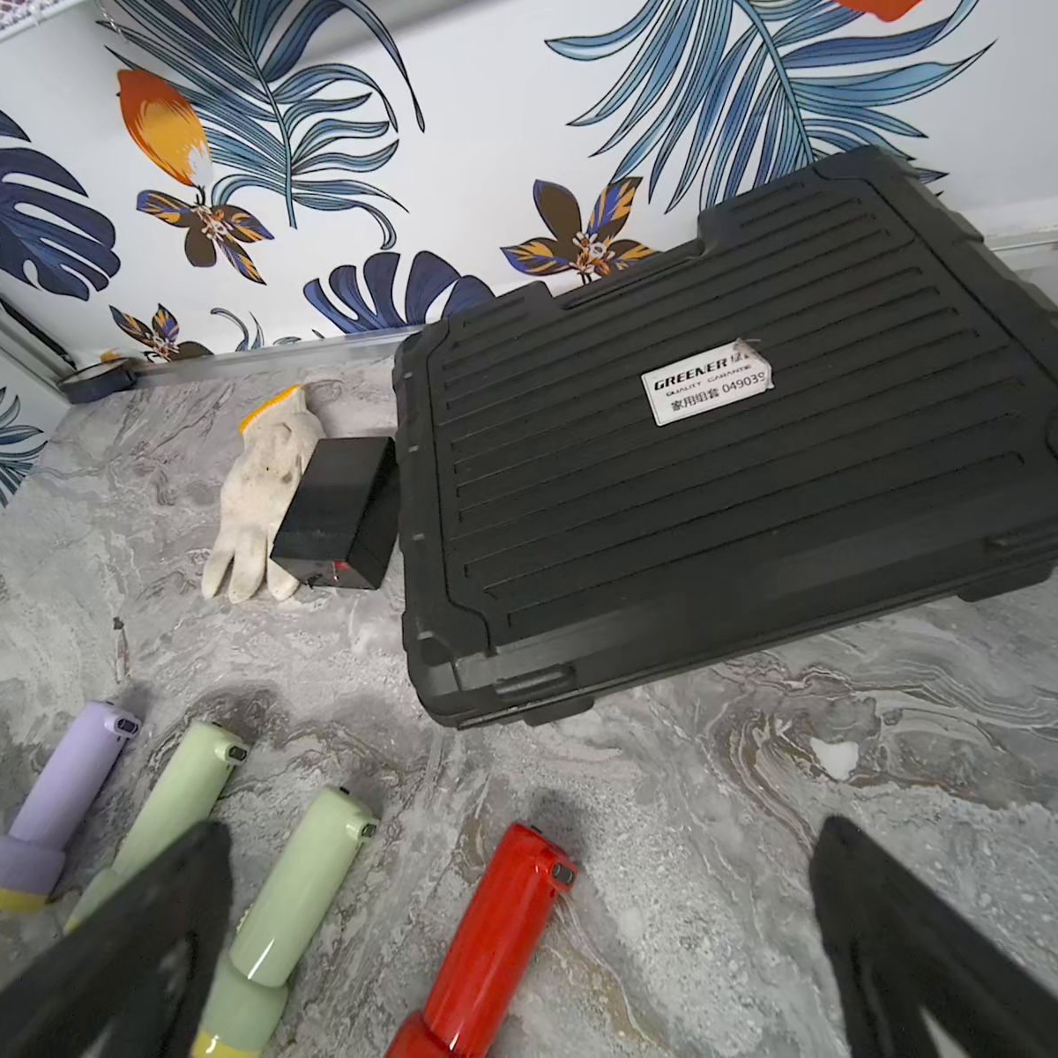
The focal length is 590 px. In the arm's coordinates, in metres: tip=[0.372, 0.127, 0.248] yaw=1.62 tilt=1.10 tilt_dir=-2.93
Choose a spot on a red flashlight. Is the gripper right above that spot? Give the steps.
Red flashlight: pixel (531, 872)
Where the gripper would land: (674, 928)
Offset right in the picture ~ -0.061 m
Offset up in the picture ~ 0.020 m
Picture right, in the arm's axes = (cos(yaw), sin(yaw)) = (cos(1.62), sin(1.62)) = (-0.049, 0.999)
Picture up, in the arm's axes = (-sin(yaw), cos(yaw)) = (-0.999, -0.049)
Move = offset right * picture right + offset up * picture up = -0.061 * (-0.049, 0.999) + 0.020 * (-0.999, -0.049) = (-0.017, -0.062) m
New position = tip + move = (0.372, 0.127) + (-0.017, -0.062) = (0.355, 0.065) m
Distance to move = sqrt((-0.017)**2 + (-0.062)**2) = 0.064 m
Lined up (within 0.02 m)? 0.064 >= 0.02, so no
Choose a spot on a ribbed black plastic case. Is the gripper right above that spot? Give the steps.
Ribbed black plastic case: pixel (949, 450)
Where the gripper would land: (674, 928)
Offset right in the picture ~ 0.154 m
Offset up in the picture ~ 0.169 m
Picture right, in the arm's axes = (cos(yaw), sin(yaw)) = (cos(1.62), sin(1.62)) = (-0.049, 0.999)
Picture up, in the arm's axes = (-sin(yaw), cos(yaw)) = (-0.999, -0.049)
Move = offset right * picture right + offset up * picture up = 0.154 * (-0.049, 0.999) + 0.169 * (-0.999, -0.049) = (-0.176, 0.146) m
New position = tip + move = (0.372, 0.127) + (-0.176, 0.146) = (0.196, 0.273) m
Distance to move = sqrt((-0.176)**2 + 0.146**2) = 0.229 m
Lined up (within 0.02 m)? 0.229 >= 0.02, so no
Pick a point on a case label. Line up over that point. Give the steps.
Case label: pixel (702, 383)
Where the gripper would land: (674, 928)
Offset right in the picture ~ 0.055 m
Offset up in the picture ~ 0.239 m
Picture right, in the arm's axes = (cos(yaw), sin(yaw)) = (cos(1.62), sin(1.62)) = (-0.049, 0.999)
Picture up, in the arm's axes = (-sin(yaw), cos(yaw)) = (-0.999, -0.049)
Move = offset right * picture right + offset up * picture up = 0.055 * (-0.049, 0.999) + 0.239 * (-0.999, -0.049) = (-0.241, 0.043) m
New position = tip + move = (0.372, 0.127) + (-0.241, 0.043) = (0.131, 0.170) m
Distance to move = sqrt((-0.241)**2 + 0.043**2) = 0.245 m
Lined up to begin with (within 0.02 m)? 0.245 >= 0.02, so no
